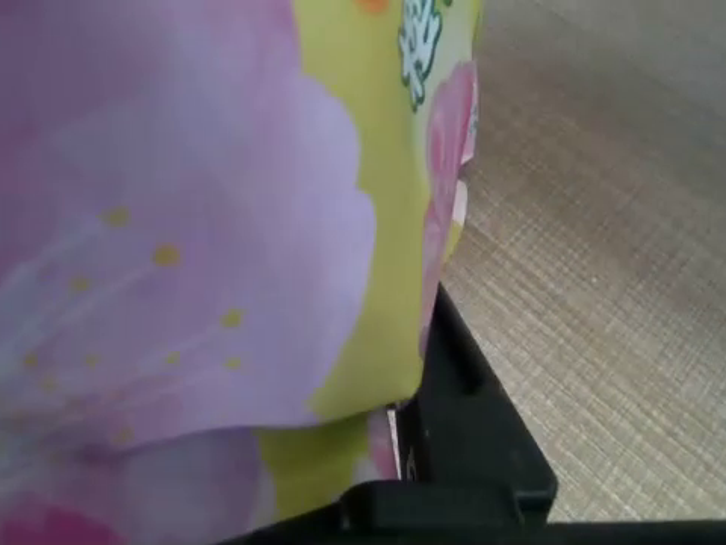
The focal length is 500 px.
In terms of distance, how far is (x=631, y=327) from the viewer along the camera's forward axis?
15.3 cm

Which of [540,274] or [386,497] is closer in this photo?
[386,497]

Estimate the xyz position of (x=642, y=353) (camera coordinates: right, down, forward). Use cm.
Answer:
(8.1, 2.4, 15.0)

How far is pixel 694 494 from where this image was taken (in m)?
0.136

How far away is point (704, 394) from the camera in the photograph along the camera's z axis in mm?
147

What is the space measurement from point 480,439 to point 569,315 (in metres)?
0.088

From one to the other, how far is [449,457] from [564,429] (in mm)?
79

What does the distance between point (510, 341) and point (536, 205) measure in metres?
0.049

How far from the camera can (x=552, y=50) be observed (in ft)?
0.654

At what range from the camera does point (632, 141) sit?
0.184m

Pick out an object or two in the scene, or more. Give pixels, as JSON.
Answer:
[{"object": "pouch", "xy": [114, 227]}]

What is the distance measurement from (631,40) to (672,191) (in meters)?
0.074

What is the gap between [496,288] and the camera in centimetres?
15.3

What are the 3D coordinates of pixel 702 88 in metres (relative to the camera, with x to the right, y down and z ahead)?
(0.131, -0.071, 0.201)

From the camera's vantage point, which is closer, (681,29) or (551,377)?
(551,377)

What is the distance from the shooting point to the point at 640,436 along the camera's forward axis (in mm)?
140

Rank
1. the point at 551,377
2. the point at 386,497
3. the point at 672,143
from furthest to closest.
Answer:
the point at 672,143 → the point at 551,377 → the point at 386,497

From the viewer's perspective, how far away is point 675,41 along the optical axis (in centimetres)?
21.1
